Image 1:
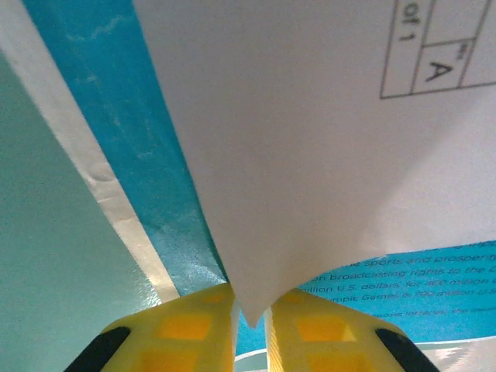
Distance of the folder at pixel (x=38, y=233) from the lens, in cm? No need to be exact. It's about 7 cm away.
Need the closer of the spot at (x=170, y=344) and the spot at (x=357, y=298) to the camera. Going with the spot at (x=170, y=344).
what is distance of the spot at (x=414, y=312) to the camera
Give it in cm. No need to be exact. 11 cm or so.
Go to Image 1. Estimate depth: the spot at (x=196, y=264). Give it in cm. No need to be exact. About 9 cm.
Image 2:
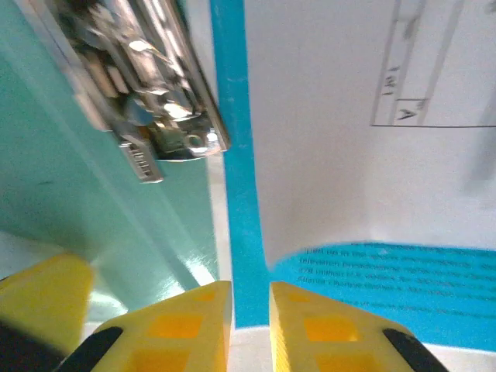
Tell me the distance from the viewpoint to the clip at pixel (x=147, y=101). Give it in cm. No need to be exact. Close to 9 cm.
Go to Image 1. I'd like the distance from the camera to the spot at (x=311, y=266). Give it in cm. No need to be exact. Close to 9 cm.
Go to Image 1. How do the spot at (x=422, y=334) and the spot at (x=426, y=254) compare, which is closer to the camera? The spot at (x=426, y=254) is the nearer one.
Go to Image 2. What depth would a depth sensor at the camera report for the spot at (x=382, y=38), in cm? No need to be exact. It's roughly 7 cm from the lens.
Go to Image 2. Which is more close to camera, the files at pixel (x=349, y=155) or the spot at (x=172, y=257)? The files at pixel (x=349, y=155) is in front.
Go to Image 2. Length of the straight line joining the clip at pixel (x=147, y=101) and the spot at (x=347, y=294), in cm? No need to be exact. It comes to 11 cm.
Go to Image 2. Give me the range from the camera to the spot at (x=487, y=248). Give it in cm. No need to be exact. The camera is 11 cm from the spot at (x=487, y=248).
